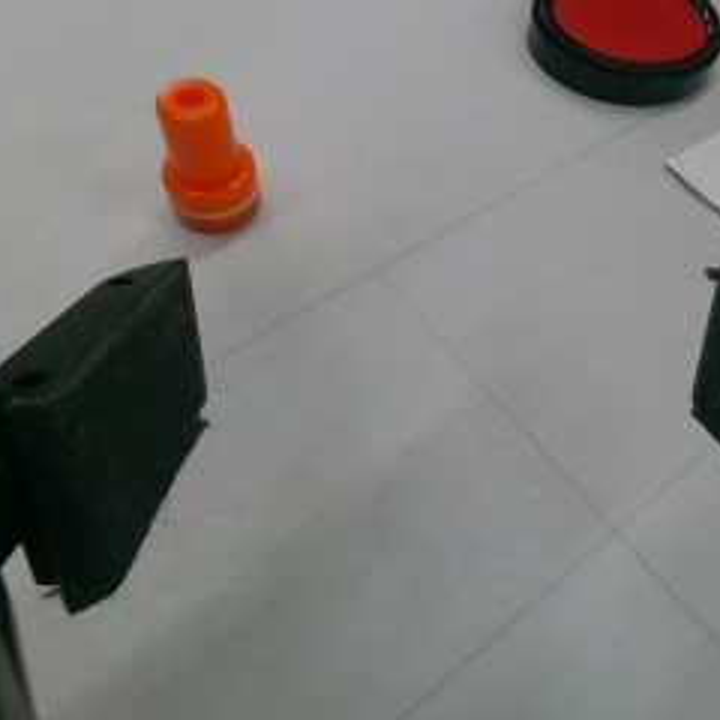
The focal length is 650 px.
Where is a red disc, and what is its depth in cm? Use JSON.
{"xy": [634, 37], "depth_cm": 22.5}
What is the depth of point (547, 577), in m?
0.140
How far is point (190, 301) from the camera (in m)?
0.100
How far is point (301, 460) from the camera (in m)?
0.150
